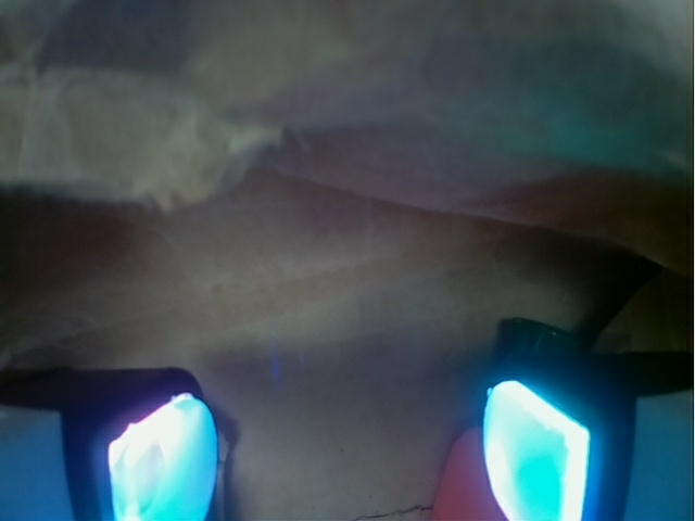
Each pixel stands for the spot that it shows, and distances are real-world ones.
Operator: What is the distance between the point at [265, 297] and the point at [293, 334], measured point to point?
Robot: 1.4 cm
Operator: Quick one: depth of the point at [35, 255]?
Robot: 11.1 cm
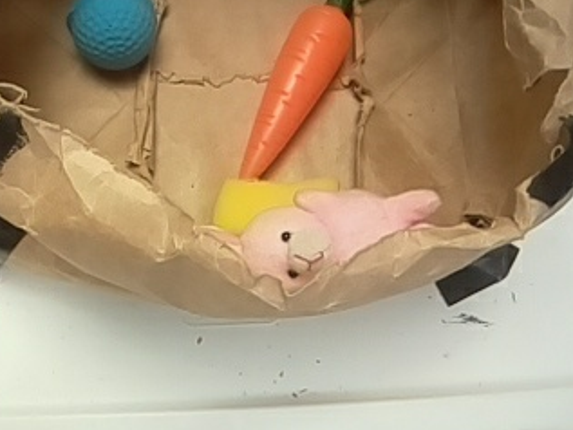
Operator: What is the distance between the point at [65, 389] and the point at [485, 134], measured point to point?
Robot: 23.9 cm
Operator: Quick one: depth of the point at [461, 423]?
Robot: 29.5 cm
